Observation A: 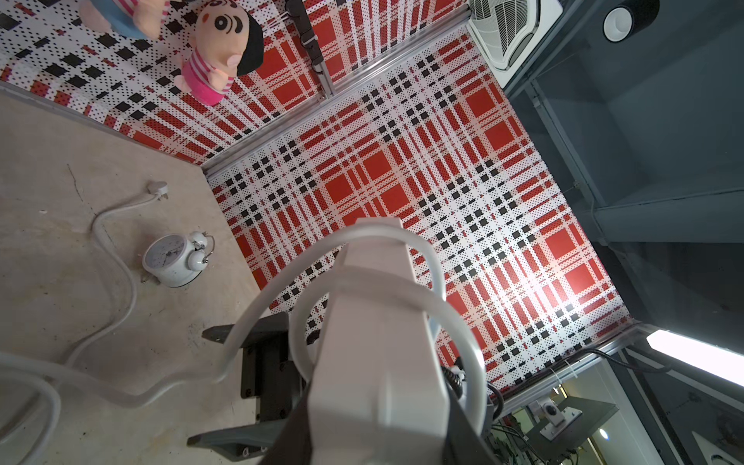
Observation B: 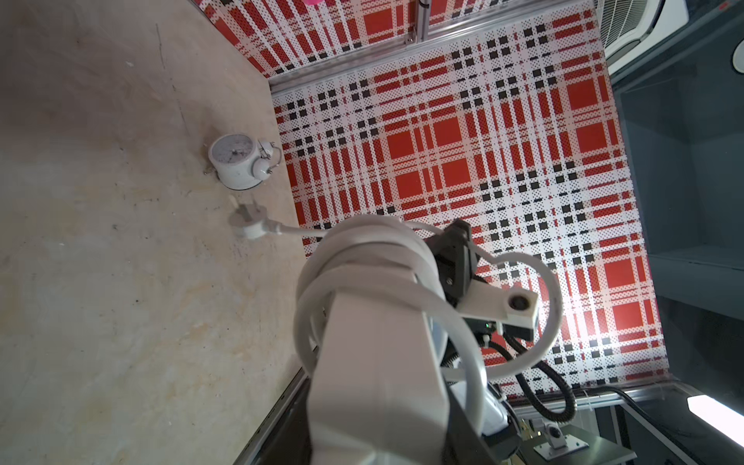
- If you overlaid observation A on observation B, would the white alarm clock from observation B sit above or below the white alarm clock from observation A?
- Above.
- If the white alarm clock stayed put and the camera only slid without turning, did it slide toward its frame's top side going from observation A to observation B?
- No.
